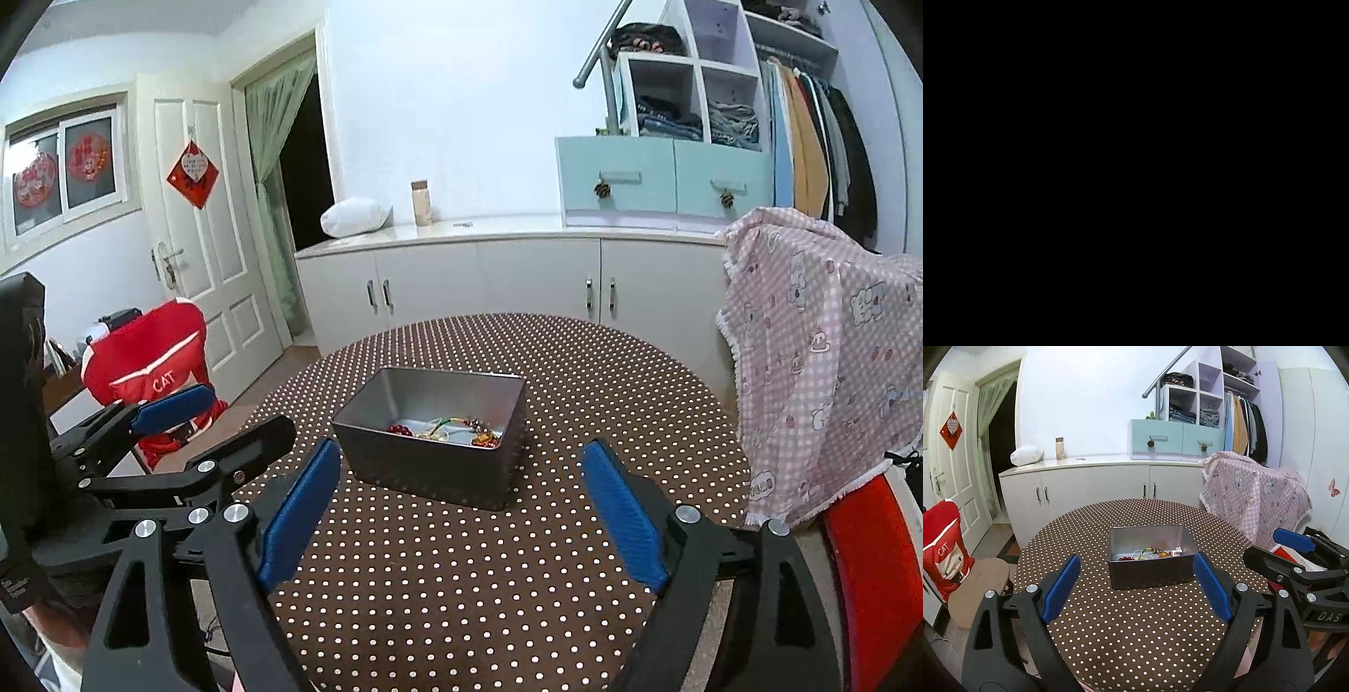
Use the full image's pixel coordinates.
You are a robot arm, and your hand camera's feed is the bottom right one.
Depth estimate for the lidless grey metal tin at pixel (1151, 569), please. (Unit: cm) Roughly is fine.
23 cm

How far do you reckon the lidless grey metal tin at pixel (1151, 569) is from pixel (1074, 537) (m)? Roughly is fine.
0.23 m

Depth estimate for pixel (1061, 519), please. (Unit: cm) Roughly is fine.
46 cm

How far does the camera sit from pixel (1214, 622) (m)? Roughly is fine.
0.18 m

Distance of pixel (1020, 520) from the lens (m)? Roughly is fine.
1.08 m

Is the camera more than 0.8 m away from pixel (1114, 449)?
Yes

